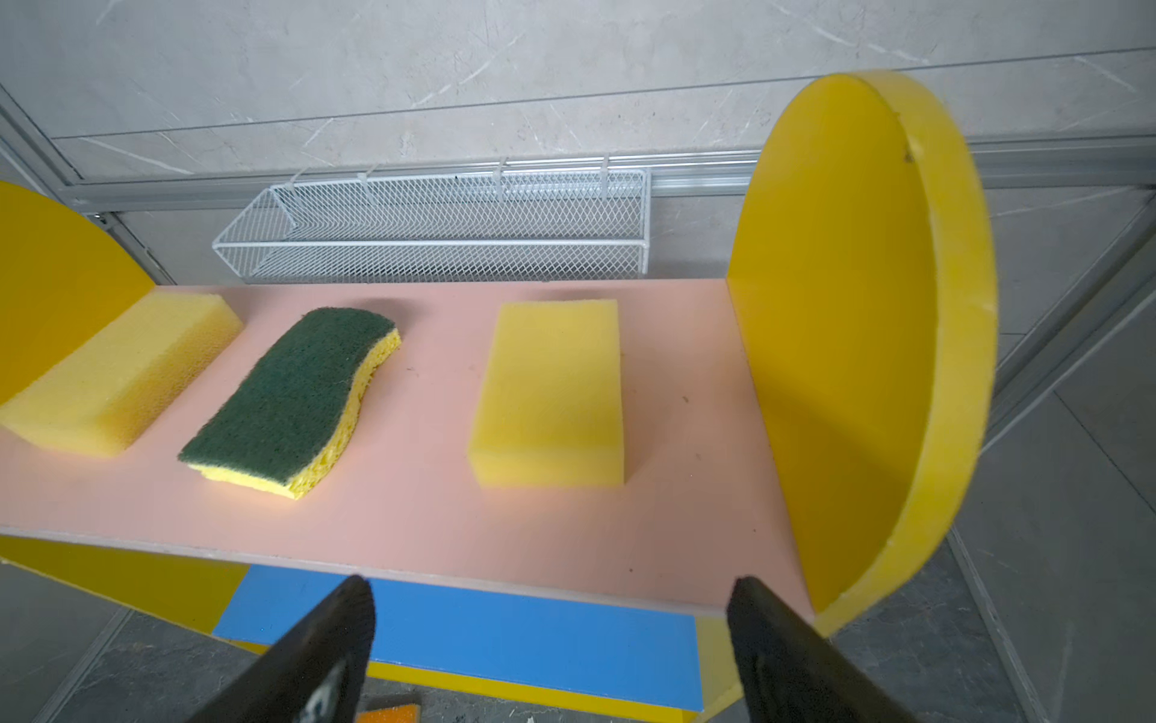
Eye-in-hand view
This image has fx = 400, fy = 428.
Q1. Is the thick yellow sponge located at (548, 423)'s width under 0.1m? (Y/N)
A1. Y

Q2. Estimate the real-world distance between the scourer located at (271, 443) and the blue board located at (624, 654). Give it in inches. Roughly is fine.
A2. Approximately 13in

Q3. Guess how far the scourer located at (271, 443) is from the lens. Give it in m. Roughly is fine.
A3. Approximately 0.20m

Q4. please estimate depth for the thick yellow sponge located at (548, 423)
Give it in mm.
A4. Approximately 181mm

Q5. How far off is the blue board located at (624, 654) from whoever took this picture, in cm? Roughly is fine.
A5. Approximately 37cm

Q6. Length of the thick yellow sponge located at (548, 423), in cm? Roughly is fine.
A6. Approximately 10cm

